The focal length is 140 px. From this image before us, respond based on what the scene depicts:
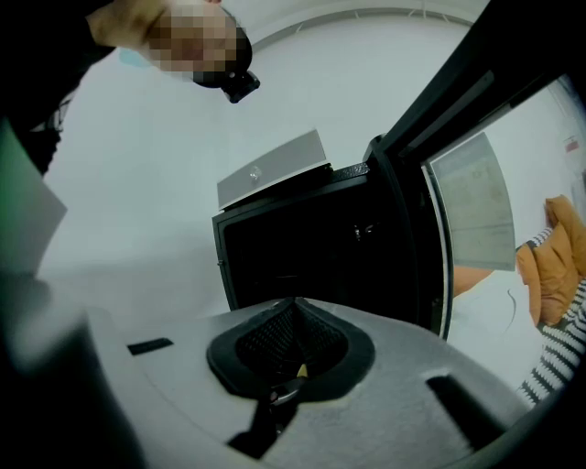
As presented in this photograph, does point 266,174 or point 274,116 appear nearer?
point 266,174

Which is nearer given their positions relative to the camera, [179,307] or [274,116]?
[179,307]

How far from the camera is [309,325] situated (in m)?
0.084

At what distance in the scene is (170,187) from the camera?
0.451 metres

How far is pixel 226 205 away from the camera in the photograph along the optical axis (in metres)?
0.264

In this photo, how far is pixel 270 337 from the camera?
7.4 centimetres

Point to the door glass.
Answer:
[475, 211]

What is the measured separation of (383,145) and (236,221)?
26.9cm

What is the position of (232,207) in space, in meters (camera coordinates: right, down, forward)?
(-0.130, -0.051, 0.270)

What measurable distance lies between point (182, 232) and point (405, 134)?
69.1cm

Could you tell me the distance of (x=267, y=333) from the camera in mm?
73

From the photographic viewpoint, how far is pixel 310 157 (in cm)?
18.5

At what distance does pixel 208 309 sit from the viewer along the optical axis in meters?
0.502

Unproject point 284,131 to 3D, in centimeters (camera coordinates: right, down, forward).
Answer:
(-5.0, -49.1, 58.5)

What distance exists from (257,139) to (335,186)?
2.141 ft

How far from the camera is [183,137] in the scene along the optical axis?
50.8cm

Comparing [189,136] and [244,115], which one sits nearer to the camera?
[189,136]

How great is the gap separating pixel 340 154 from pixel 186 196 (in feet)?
2.272
